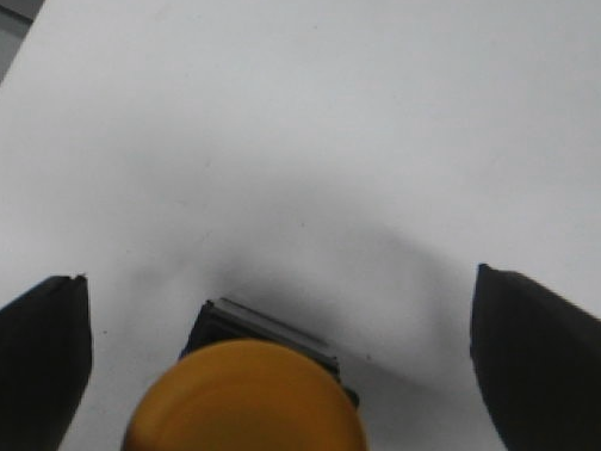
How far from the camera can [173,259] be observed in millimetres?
166

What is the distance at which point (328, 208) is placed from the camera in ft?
0.558

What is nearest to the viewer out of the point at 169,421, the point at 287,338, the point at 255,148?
the point at 169,421

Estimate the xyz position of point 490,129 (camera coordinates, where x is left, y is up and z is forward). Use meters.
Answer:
(-0.056, 0.028, 0.174)

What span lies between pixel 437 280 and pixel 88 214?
0.330 ft

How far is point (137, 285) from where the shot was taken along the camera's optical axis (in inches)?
6.49

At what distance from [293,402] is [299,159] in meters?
0.092

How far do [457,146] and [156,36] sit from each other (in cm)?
9.4

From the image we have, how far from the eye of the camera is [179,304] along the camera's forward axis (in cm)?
16.5

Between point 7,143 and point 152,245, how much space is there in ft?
0.166

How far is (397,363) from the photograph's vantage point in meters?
0.169

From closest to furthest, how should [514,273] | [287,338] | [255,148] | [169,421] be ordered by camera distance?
[169,421]
[514,273]
[287,338]
[255,148]

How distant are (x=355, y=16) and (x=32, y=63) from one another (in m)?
0.096

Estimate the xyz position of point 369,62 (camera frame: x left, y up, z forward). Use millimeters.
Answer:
(-20, 49, 173)

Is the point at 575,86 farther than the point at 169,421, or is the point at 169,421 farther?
the point at 575,86

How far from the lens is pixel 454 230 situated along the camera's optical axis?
17.2 cm

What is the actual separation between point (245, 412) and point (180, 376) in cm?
1.1

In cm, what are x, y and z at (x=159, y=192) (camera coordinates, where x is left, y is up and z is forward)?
(4.0, 0.9, 16.7)

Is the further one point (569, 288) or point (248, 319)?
point (569, 288)

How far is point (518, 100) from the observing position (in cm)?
17.5

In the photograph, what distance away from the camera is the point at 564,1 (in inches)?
7.00

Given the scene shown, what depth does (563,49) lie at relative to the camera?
0.581 feet

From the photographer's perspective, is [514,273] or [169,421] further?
[514,273]
